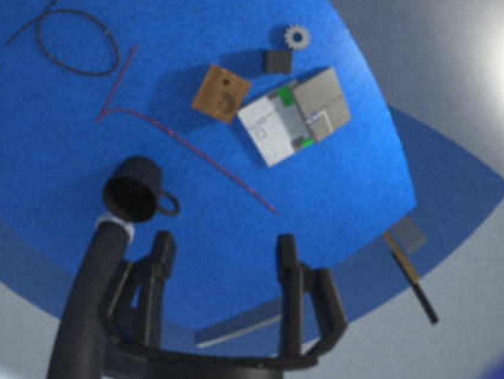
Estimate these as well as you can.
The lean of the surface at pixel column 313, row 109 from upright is 80°.
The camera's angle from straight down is 36°.
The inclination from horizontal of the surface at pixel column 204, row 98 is 1°.
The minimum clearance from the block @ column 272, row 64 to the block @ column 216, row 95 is 1 inch.
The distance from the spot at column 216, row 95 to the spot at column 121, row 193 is 10 inches.
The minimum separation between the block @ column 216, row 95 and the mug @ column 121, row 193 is 5 inches.
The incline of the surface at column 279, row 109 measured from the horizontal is 0°.
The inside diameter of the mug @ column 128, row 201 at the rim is 4 inches.
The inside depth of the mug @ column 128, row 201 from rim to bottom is 3 inches.
